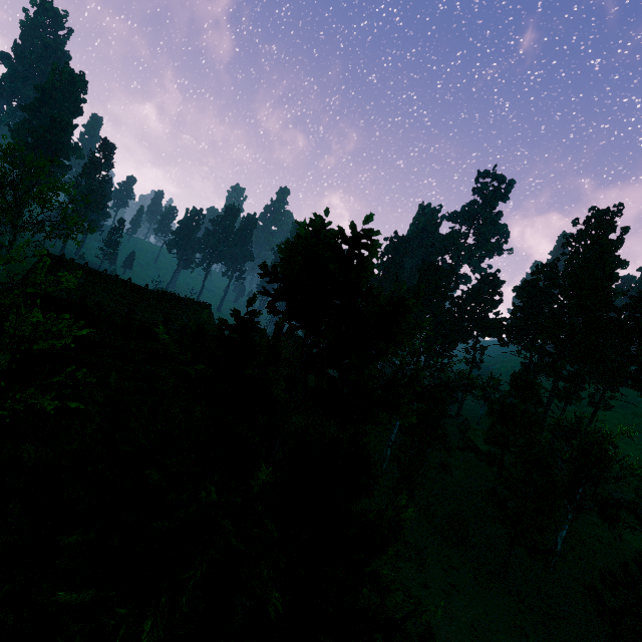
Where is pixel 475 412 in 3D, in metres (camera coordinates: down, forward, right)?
(20.25, 70.81, 34.19)

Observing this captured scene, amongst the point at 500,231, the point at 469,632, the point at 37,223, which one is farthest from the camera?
the point at 500,231

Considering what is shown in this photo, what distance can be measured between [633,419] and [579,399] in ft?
88.4

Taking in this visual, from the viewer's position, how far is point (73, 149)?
7650 cm

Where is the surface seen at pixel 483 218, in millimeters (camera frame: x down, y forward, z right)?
(-25605, 79938, 40343)

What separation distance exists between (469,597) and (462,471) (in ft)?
81.8

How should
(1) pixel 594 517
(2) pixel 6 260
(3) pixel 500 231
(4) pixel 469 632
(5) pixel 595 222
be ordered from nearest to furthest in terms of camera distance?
(2) pixel 6 260 → (4) pixel 469 632 → (1) pixel 594 517 → (5) pixel 595 222 → (3) pixel 500 231

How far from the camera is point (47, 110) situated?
76.8 meters

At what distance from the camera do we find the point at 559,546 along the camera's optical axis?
2392 cm

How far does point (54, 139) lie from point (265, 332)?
65.4 meters

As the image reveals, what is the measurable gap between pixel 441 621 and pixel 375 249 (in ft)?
65.7

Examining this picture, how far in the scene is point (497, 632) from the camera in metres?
15.9

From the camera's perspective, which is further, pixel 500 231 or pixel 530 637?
pixel 500 231

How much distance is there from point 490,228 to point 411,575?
79.2 metres

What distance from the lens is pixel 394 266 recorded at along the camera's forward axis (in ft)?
251

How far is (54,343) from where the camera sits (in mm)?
9312

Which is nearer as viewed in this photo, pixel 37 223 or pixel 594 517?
pixel 594 517

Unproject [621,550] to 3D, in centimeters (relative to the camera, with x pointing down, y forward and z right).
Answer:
(1818, 2545, 2382)

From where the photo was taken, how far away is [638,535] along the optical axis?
28.0m

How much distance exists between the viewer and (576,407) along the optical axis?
66938 millimetres

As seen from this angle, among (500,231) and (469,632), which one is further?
(500,231)

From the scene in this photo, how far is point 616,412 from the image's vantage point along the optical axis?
64250 millimetres

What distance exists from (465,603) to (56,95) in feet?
381
